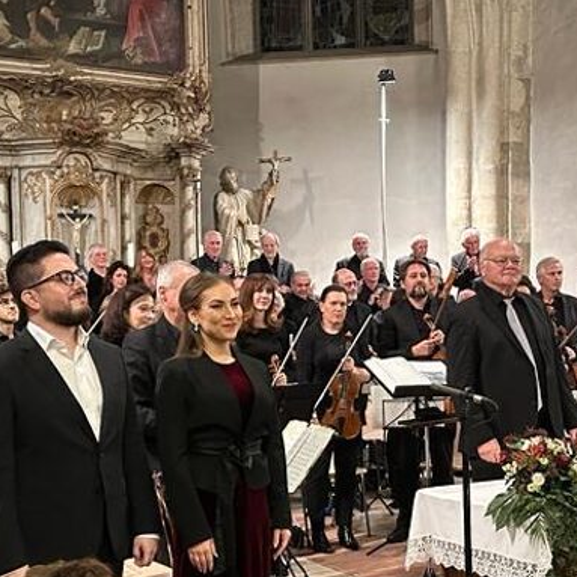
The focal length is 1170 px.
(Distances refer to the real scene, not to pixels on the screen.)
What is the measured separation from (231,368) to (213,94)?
1369 cm

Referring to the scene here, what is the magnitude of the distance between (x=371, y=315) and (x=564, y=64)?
25.5 feet

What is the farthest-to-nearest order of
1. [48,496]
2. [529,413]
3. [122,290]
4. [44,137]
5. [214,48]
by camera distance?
[214,48], [44,137], [122,290], [529,413], [48,496]

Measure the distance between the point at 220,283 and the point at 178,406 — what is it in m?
0.40

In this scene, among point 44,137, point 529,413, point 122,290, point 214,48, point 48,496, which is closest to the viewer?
point 48,496

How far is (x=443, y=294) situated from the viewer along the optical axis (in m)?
8.68

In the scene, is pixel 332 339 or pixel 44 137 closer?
pixel 332 339

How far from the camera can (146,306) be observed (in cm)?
586

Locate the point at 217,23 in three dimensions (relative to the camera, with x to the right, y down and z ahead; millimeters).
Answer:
(-1014, -3822, 17170)

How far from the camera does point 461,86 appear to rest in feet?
51.3

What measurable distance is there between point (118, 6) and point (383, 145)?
4030 mm

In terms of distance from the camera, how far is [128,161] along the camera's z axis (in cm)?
1515

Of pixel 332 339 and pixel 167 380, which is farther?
pixel 332 339

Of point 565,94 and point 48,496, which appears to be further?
point 565,94

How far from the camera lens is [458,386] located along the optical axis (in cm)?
510

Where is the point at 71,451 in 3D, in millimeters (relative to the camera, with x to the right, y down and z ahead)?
(-623, 469, 3384)

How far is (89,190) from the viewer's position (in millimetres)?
14619

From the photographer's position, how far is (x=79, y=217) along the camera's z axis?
46.7ft

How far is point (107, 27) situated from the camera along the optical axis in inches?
606

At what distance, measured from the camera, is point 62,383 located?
341cm

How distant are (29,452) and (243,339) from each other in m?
3.50

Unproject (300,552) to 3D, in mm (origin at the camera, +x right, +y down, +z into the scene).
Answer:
(72, 1601, 7049)

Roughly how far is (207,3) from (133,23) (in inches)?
58.2
